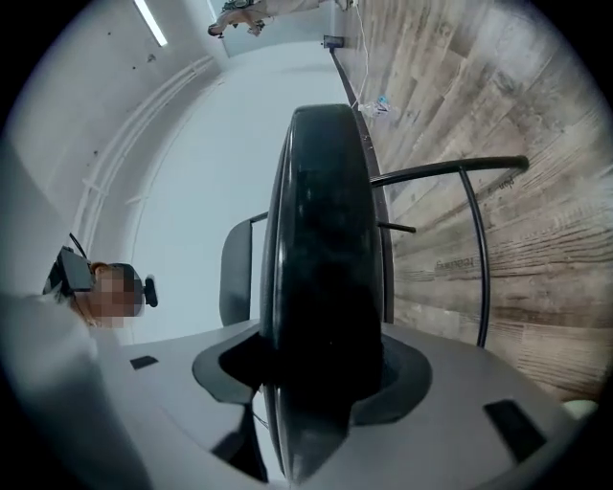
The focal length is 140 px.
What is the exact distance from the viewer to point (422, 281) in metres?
0.448

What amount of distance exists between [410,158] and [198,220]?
1.231 m

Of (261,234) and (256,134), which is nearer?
(261,234)

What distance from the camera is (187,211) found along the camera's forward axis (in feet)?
2.855

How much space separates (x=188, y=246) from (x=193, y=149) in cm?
100.2

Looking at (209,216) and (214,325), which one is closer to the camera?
(214,325)

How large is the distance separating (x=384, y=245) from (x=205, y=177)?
4.286 ft

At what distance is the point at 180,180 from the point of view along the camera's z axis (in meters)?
0.954

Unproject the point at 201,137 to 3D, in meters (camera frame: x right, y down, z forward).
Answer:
(-1.065, -1.099, 1.060)

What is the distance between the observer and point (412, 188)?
19.43 inches

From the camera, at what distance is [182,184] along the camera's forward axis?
3.084 ft

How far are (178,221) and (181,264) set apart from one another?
1.104 feet

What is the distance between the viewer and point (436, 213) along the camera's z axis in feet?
1.253

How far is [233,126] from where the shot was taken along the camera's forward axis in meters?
1.022

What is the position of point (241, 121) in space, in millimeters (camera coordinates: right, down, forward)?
(-607, -1164, 1029)

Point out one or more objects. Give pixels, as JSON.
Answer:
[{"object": "backrest", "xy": [236, 273]}, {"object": "seat", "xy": [321, 258]}, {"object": "leg tube", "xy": [483, 251]}]

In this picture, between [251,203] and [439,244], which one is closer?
[439,244]

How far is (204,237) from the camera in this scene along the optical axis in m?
0.806
